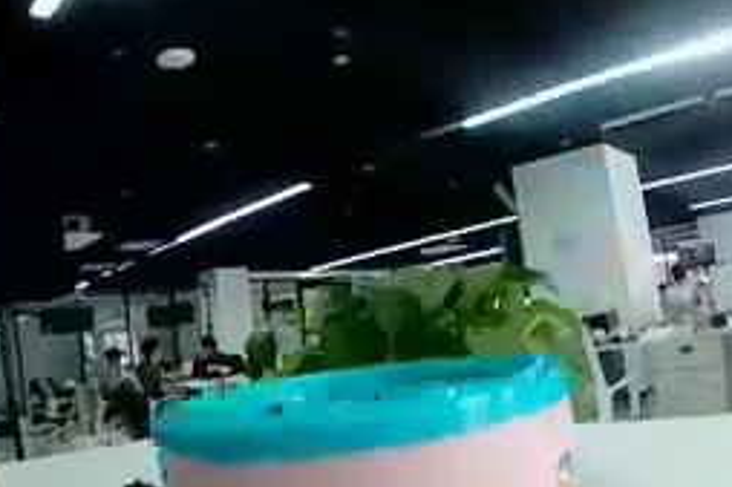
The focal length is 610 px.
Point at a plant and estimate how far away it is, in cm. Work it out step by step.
Position in the image: (427, 312)
Opposite edges: (330, 308), (583, 347)
Span in the image = sqrt((583 - 330)^2 + (347 - 308)^2) = 256 px
Physical span ≈ 26.5 cm
Depth = focal length * physical span / span in the image = 610 * 26.5 / 256 = 63.1 cm
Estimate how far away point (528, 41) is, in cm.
353.1
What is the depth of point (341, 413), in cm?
19.6
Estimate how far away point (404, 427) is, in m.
0.19
